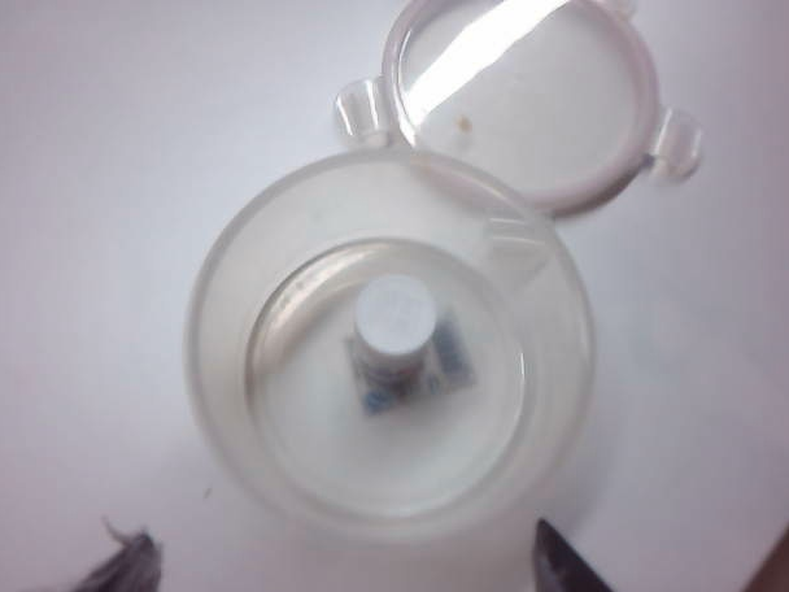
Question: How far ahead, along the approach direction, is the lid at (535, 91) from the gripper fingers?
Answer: 0.294 m

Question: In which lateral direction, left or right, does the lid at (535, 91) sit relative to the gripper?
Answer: right

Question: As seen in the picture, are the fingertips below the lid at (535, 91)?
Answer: yes

